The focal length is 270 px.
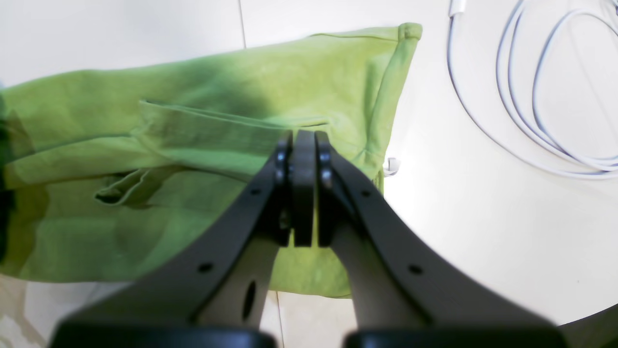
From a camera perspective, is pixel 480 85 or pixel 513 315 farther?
pixel 480 85

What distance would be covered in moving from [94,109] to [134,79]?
3.3cm

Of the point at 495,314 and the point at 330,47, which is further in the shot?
the point at 330,47

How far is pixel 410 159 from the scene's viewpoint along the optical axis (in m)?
0.21

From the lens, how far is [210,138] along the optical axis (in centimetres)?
17.3

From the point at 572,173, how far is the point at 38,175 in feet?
1.27

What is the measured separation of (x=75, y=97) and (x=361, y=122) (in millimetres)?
186

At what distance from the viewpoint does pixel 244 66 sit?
0.17 metres

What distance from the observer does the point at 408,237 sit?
0.07 meters

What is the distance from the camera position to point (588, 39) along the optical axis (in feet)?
0.67

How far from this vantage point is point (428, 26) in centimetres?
20.1

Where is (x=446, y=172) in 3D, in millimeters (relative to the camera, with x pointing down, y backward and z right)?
(-2, -209, 109)

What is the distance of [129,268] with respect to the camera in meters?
0.18

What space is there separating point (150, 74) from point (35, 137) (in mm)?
86

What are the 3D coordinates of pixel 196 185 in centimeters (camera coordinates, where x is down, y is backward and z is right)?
(0.8, -17.9, -7.6)

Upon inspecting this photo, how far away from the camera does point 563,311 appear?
220mm

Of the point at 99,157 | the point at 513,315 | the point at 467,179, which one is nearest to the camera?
the point at 513,315

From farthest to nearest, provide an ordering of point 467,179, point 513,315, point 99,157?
point 467,179 > point 99,157 > point 513,315

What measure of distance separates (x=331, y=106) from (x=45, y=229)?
210mm

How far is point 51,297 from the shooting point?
18.8 cm

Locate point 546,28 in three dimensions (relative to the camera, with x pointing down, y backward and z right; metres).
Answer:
(-0.114, -0.203, 0.185)

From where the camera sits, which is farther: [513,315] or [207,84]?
[207,84]

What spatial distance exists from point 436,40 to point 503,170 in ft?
0.38
